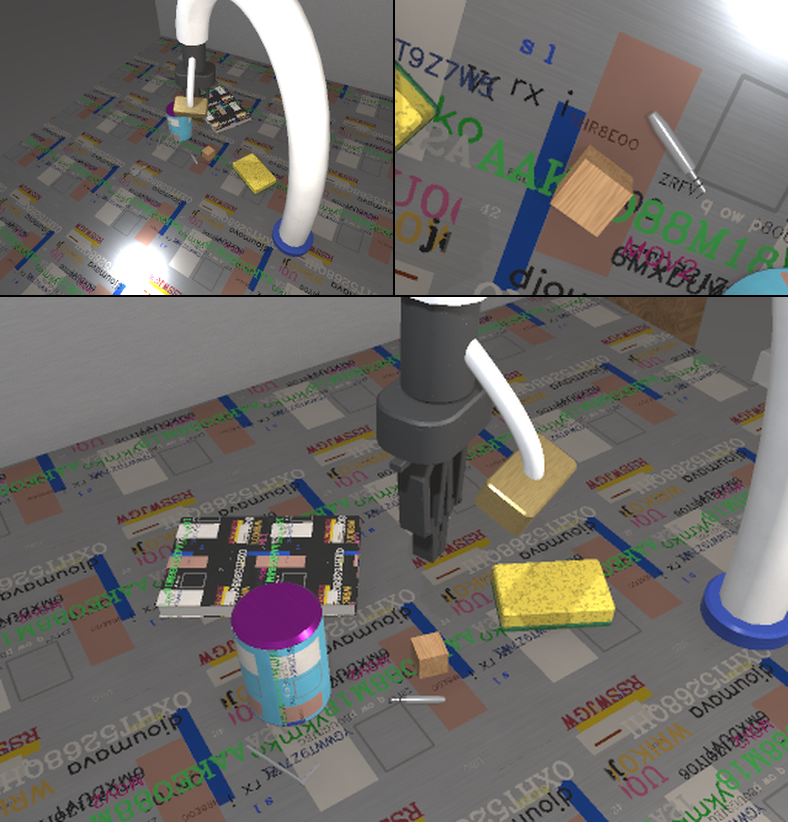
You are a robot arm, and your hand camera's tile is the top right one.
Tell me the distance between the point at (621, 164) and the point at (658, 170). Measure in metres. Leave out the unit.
0.019
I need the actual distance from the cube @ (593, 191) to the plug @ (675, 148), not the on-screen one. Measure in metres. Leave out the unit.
0.046
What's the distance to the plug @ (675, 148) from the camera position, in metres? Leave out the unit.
0.246
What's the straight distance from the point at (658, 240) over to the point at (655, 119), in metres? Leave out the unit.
0.066
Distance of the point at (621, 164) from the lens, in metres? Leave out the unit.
0.257
